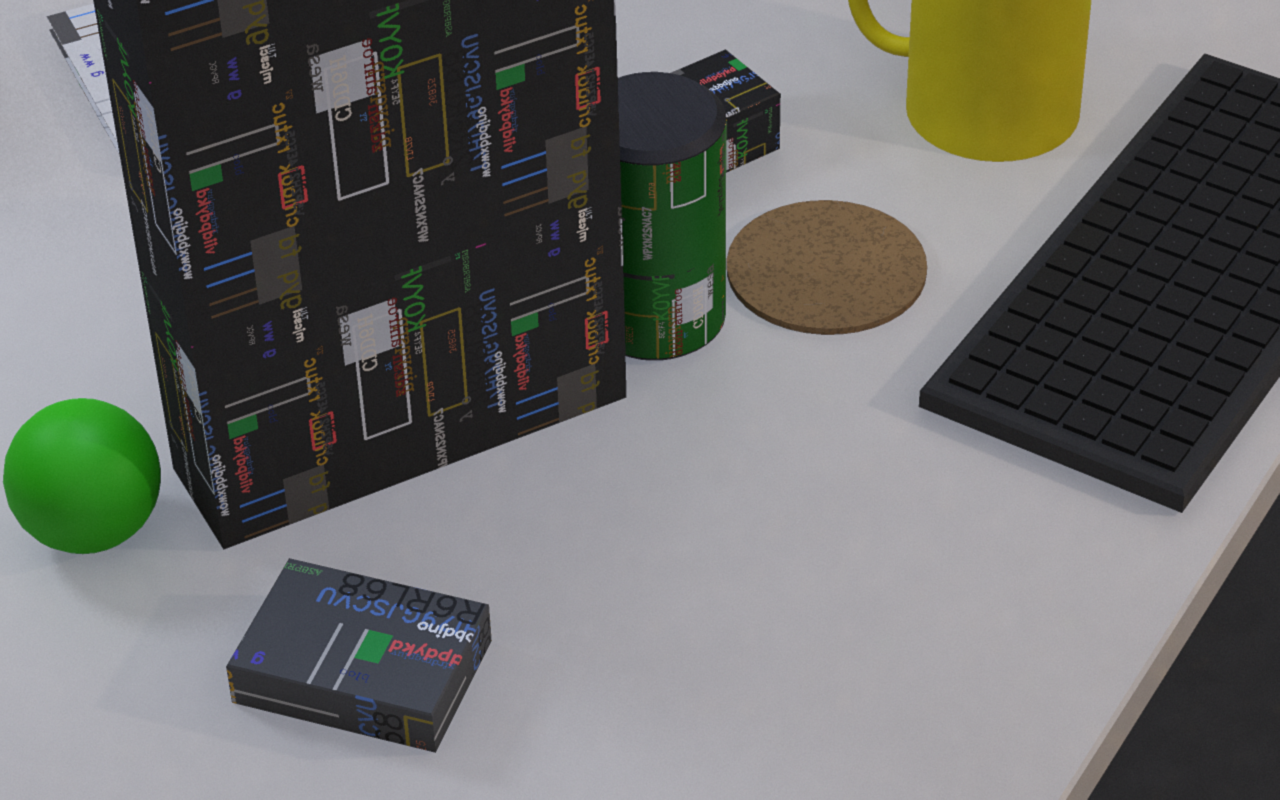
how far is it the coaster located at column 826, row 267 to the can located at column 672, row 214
0.13 m.
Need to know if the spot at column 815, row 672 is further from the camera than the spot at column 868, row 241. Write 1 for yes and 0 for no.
0
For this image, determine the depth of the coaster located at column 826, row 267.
1.42 m.
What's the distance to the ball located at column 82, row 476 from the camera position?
1.24 m.
